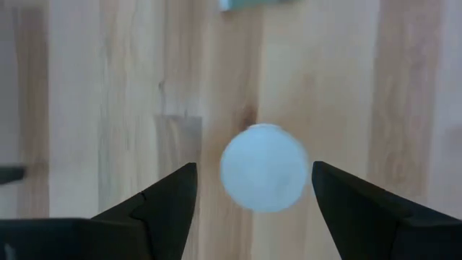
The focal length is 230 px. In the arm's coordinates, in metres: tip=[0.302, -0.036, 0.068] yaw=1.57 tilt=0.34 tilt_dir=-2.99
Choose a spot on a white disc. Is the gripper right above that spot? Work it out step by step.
White disc: at (265, 172)
Going straight down, the gripper lands at: (254, 169)
Gap right in the picture ≈ 0.006 m
Gap up in the picture ≈ -0.002 m
Picture right, in the arm's axes = (cos(yaw), sin(yaw)) = (cos(1.57), sin(1.57)) = (0.001, 1.000)
Picture up, in the arm's axes = (-sin(yaw), cos(yaw)) = (-1.000, 0.001)
Move = gap right × picture right + gap up × picture up = 0.006 × (0.001, 1.000) + (-0.002) × (-1.000, 0.001) = (0.002, 0.006) m
Goal = tip + move = (0.302, -0.036) + (0.002, 0.006) = (0.304, -0.030) m
Length of the move = √(0.002² + 0.006²) = 0.006 m
Lined up (within 0.02 m)? 0.006 < 0.02, so yes
